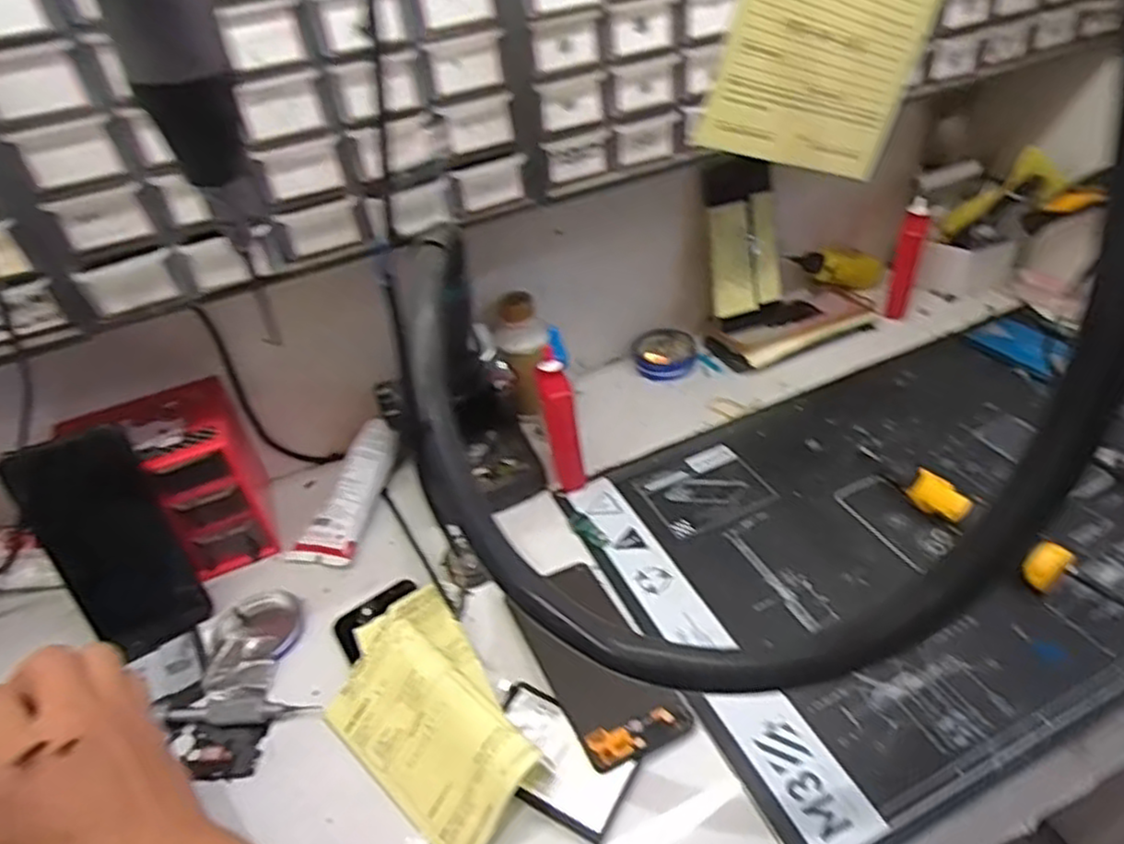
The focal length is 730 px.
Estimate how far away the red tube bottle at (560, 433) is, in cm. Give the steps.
Edges: (549, 358), (573, 491)
Actual span across the line of sight: about 10.9 cm
Span in pixels = sqrt((573 - 549)^2 + (491 - 358)^2) = 135 px
Distance = focal length * actual span / span in pixels = 730 * 10.9 / 135 = 58.9 cm
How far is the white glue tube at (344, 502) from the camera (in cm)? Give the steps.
Edges: (382, 418), (296, 562)
Actual span across the line of sight: about 14.1 cm
Span in pixels = sqrt((382 - 296)^2 + (562 - 418)^2) = 168 px
Distance = focal length * actual span / span in pixels = 730 * 14.1 / 168 = 61.3 cm
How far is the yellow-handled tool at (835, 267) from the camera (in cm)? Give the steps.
Edges: (786, 258), (884, 272)
Actual span across the line of sight: about 10.7 cm
Span in pixels = sqrt((884 - 786)^2 + (272 - 258)^2) = 99 px
Distance = focal length * actual span / span in pixels = 730 * 10.7 / 99 = 78.9 cm
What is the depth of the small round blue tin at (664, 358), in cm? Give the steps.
Edges: (631, 354), (697, 354)
Actual span across the line of sight: about 6.7 cm
Span in pixels = 697 - 631 = 66 px
Distance = focal length * actual span / span in pixels = 730 * 6.7 / 66 = 74.1 cm
